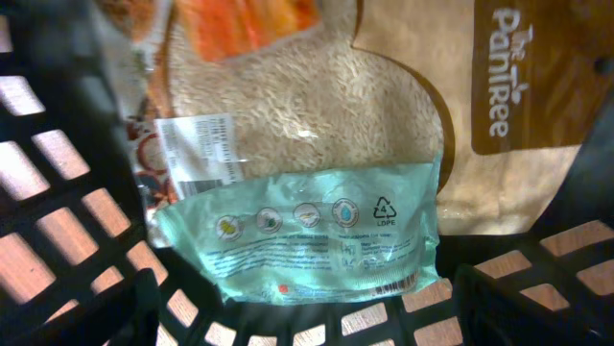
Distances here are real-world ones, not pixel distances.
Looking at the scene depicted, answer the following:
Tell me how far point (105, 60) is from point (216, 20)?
7.2cm

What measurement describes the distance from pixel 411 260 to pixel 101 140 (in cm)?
16.9

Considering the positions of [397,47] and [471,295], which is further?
[397,47]

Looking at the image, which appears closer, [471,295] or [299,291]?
[471,295]

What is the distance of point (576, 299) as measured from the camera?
0.122m

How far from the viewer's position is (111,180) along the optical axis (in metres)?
0.165

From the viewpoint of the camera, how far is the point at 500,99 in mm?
135

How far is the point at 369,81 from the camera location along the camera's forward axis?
139mm

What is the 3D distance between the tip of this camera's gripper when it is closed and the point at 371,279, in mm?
56

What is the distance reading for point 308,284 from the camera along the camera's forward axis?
5.85 inches

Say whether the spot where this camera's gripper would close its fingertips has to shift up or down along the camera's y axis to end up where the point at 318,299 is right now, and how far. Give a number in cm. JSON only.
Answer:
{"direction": "down", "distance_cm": 2.9}

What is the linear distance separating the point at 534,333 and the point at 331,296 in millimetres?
99

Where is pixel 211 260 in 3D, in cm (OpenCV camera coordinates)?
(-4.6, 4.2, 15.0)

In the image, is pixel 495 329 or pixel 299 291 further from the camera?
pixel 299 291

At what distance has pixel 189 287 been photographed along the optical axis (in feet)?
0.589

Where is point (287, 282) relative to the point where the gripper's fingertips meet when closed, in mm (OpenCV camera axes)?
(-9, 19, 56)

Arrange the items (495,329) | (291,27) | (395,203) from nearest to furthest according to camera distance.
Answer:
(495,329)
(291,27)
(395,203)

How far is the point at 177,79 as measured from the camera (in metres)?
0.144

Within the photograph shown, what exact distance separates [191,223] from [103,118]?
0.077 metres

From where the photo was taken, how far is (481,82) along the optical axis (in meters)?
0.134

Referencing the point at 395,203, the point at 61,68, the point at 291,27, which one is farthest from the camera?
the point at 61,68

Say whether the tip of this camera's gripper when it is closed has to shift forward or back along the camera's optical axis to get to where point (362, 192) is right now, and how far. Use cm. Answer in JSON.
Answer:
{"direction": "forward", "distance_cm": 4.3}

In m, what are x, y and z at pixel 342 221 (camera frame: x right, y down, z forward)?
(0.016, 0.021, 0.139)

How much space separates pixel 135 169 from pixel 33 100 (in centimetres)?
5.4

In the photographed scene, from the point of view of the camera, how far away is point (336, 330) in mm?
169

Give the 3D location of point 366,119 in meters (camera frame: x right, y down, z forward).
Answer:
(0.027, -0.025, 0.144)

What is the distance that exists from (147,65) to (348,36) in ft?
0.308
